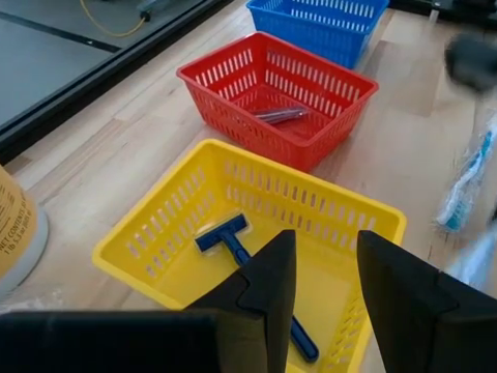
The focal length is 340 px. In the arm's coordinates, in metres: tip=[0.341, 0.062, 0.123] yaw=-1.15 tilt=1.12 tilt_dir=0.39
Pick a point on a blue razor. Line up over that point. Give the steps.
Blue razor: at (235, 244)
Going straight down, the gripper lands at: (303, 369)
Offset right in the picture ≈ -0.049 m
Offset up in the picture ≈ 0.074 m
Picture right, in the arm's axes = (cos(yaw), sin(yaw)) = (cos(-1.15), sin(-1.15)) = (0.408, -0.913)
Picture up, in the arm's axes = (-sin(yaw), cos(yaw)) = (0.913, 0.408)
Move = offset right × picture right + offset up × picture up = -0.049 × (0.408, -0.913) + 0.074 × (0.913, 0.408) = (0.048, 0.075) m
New position = tip + move = (0.341, 0.062) + (0.048, 0.075) = (0.389, 0.137) m
Length of the move = √(0.048² + 0.075²) = 0.089 m
Already lined up (within 0.02 m)? 0.089 ≥ 0.02, so no
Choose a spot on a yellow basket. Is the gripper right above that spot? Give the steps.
Yellow basket: at (171, 224)
Going straight down, the gripper lands at: (303, 369)
Offset right in the picture ≈ -0.092 m
Offset up in the picture ≈ 0.081 m
Picture right, in the arm's axes = (cos(yaw), sin(yaw)) = (cos(-1.15), sin(-1.15)) = (0.408, -0.913)
Picture up, in the arm's axes = (-sin(yaw), cos(yaw)) = (0.913, 0.408)
Move = offset right × picture right + offset up × picture up = -0.092 × (0.408, -0.913) + 0.081 × (0.913, 0.408) = (0.036, 0.117) m
New position = tip + move = (0.341, 0.062) + (0.036, 0.117) = (0.377, 0.179) m
Length of the move = √(0.036² + 0.117²) = 0.122 m
Lined up (within 0.02 m)? 0.122 ≥ 0.02, so no
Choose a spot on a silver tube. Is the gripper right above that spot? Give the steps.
Silver tube: at (278, 114)
Going straight down, the gripper lands at: (303, 369)
Offset right in the picture ≈ -0.025 m
Offset up in the picture ≈ 0.230 m
Picture right, in the arm's axes = (cos(yaw), sin(yaw)) = (cos(-1.15), sin(-1.15)) = (0.408, -0.913)
Picture up, in the arm's axes = (-sin(yaw), cos(yaw)) = (0.913, 0.408)
Move = offset right × picture right + offset up × picture up = -0.025 × (0.408, -0.913) + 0.230 × (0.913, 0.408) = (0.200, 0.117) m
New position = tip + move = (0.341, 0.062) + (0.200, 0.117) = (0.541, 0.179) m
Length of the move = √(0.200² + 0.117²) = 0.232 m
Lined up (within 0.02 m)? 0.232 ≥ 0.02, so no
